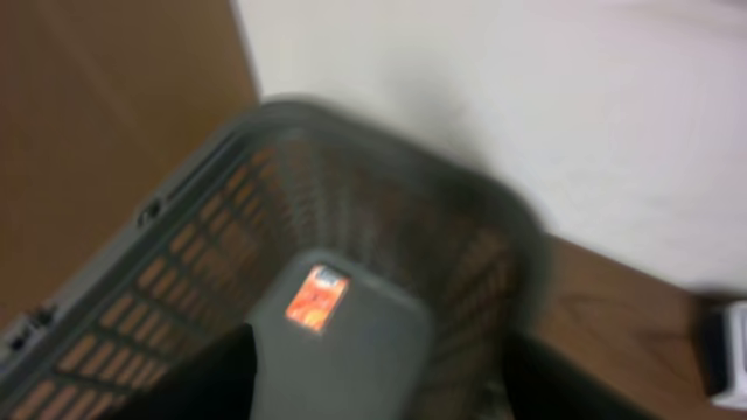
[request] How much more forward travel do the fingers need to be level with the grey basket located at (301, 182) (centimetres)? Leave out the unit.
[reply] 30.8
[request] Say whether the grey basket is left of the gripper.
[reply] Yes
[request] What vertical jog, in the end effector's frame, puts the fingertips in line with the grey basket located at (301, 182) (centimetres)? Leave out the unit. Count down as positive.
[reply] 8.1
